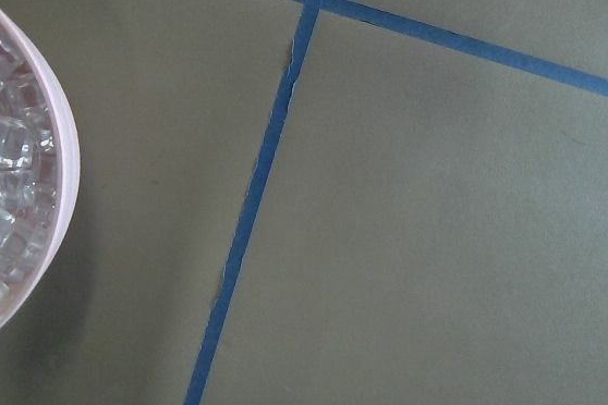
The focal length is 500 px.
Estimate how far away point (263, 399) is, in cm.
32.6
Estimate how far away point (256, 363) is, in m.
0.325
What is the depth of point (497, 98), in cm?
31.6
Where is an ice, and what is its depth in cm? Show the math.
Position in the image: (5, 144)
Endpoints: (2, 166), (11, 117)
Size in pixels = sqrt((11 - 2)^2 + (166 - 117)^2) = 50 px
Physical size: about 2.6 cm
Distance = focal length * physical size / size in pixels = 500 * 2.6 / 50 = 26.0 cm
